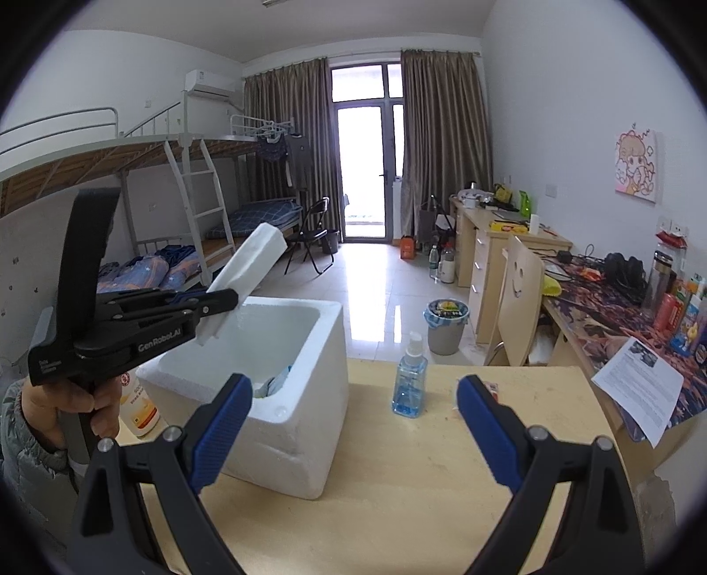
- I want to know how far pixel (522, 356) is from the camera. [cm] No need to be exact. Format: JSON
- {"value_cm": 73}
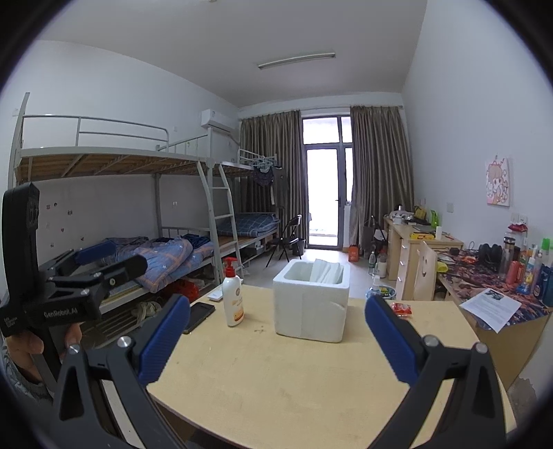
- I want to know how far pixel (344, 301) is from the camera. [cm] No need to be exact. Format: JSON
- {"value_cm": 44}
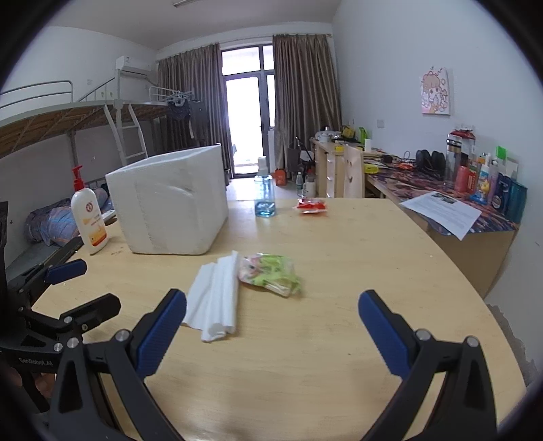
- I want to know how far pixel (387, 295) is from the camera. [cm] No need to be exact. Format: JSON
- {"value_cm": 22}
